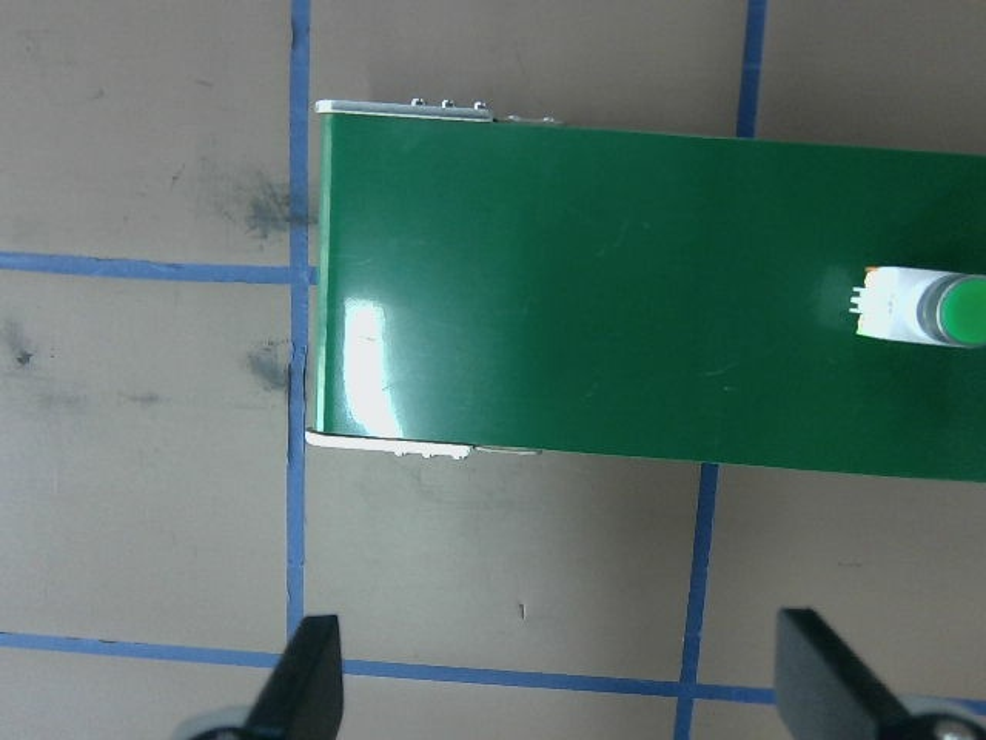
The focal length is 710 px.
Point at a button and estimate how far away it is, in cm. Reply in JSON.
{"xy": [925, 306], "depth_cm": 29.2}
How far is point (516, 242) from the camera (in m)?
0.33
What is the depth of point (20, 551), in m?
0.43
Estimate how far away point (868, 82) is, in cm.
37.7
